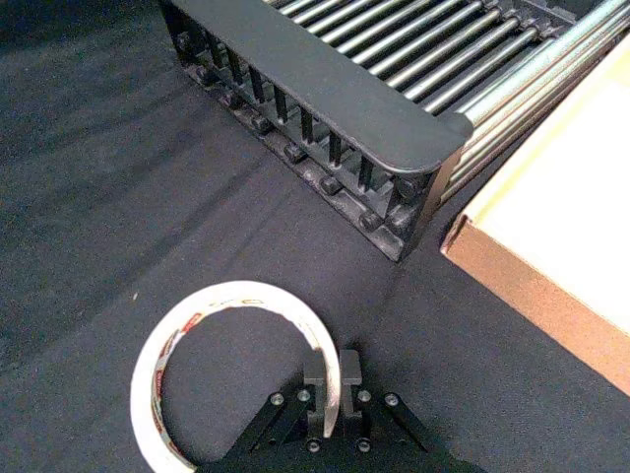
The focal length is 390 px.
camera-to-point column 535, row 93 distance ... 18.8 cm
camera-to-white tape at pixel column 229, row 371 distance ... 18.3 cm
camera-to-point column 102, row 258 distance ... 21.3 cm
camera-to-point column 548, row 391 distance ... 17.5 cm
